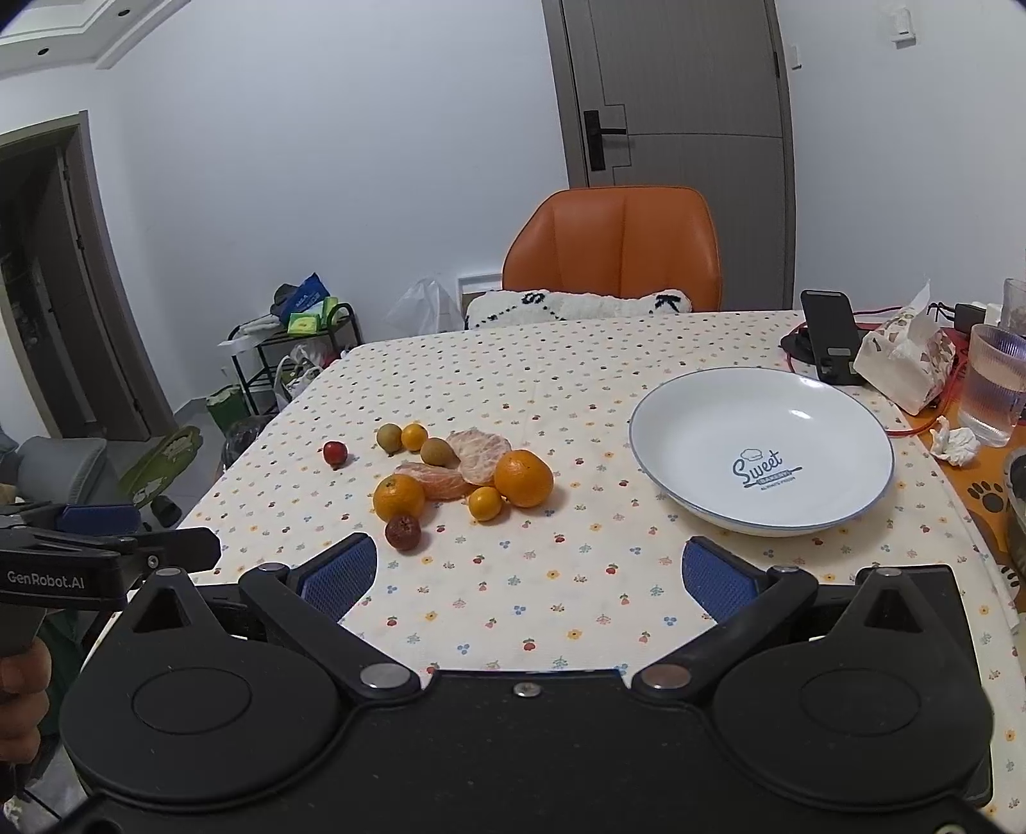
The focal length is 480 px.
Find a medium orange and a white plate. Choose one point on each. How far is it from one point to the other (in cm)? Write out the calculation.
Medium orange: pixel (521, 473), depth ≈ 33.1 cm
White plate: pixel (760, 450), depth ≈ 35.3 cm
Offset in the image plane ≈ 19.1 cm
Depth offset = 35.3 - 33.1 = 2.2 cm
Total distance = √(offset in the image plane² + depth offset²) = √(19.1² + 2.2²) = 19.2 cm
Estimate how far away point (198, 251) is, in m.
1.90
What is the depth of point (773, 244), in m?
1.62
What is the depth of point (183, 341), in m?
2.19
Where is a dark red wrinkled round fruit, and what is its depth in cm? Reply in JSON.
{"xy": [404, 528], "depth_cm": 32.0}
